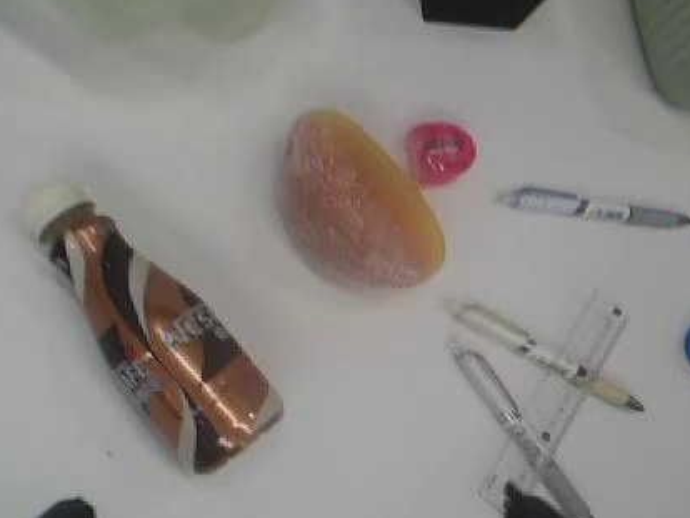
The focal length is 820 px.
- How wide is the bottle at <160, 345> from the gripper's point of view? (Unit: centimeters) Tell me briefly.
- The span of the bottle at <160, 345> from edge to edge is 5.2 centimeters.
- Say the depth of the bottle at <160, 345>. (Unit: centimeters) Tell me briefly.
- Seen from the camera, the bottle at <160, 345> lies at a depth of 38.0 centimeters.
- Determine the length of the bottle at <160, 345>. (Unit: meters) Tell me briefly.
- Judging from the image, the bottle at <160, 345> is about 0.159 meters long.
